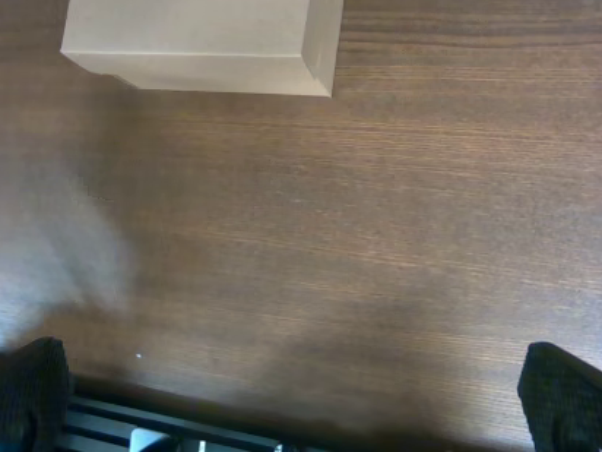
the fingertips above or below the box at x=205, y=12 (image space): below
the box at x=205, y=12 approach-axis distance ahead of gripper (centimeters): 28.0
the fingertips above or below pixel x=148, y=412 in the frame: above
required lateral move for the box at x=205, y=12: left
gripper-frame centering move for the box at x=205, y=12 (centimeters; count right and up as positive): (-6.6, 4.5)
